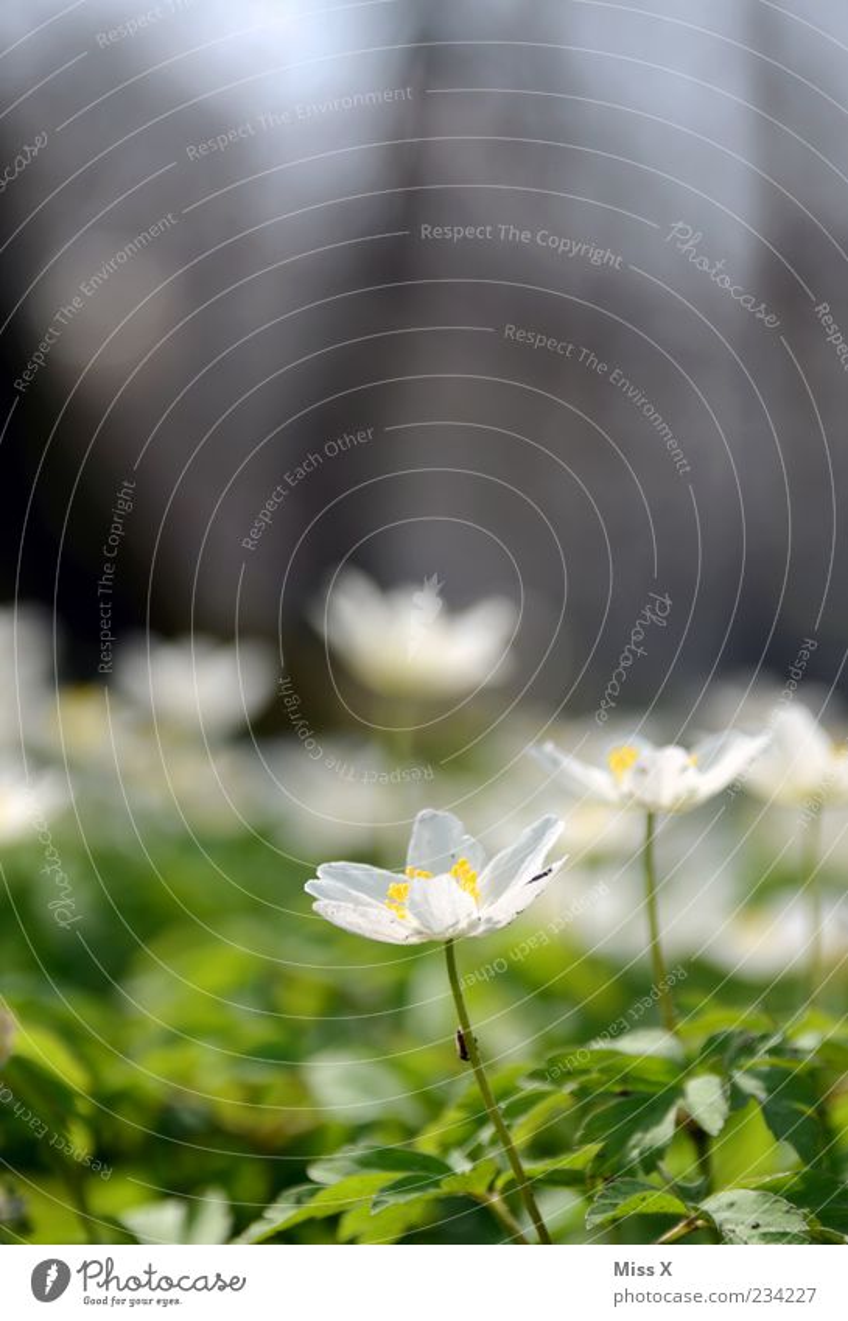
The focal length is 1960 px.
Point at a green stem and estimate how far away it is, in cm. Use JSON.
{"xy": [489, 1099], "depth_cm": 26.7}
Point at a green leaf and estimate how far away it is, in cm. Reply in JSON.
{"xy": [313, 1205], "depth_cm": 27.3}
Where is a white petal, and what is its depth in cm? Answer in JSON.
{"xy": [369, 921], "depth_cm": 26.9}
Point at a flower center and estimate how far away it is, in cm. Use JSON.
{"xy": [422, 875], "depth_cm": 28.0}
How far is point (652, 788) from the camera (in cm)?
30.5
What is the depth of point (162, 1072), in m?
0.363
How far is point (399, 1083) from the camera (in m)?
0.361
